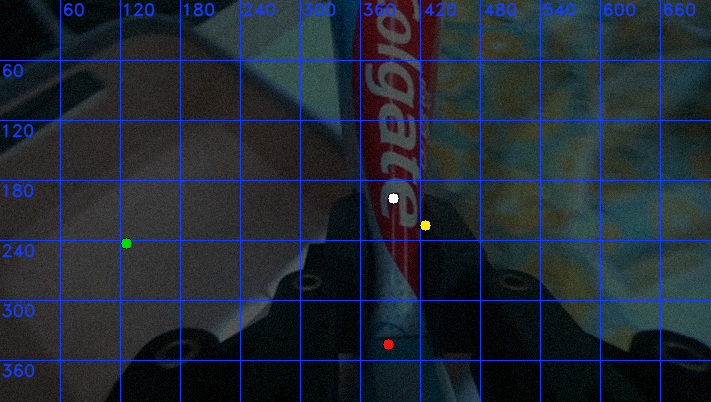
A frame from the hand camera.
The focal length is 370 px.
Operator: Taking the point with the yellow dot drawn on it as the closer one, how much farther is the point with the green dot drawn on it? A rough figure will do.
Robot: 16 cm behind.
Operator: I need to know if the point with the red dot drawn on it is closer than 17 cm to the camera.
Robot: yes
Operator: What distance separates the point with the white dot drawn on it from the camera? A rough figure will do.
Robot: Around 9 cm.
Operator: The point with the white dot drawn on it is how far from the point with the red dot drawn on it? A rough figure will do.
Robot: Around 3 cm, point to point.
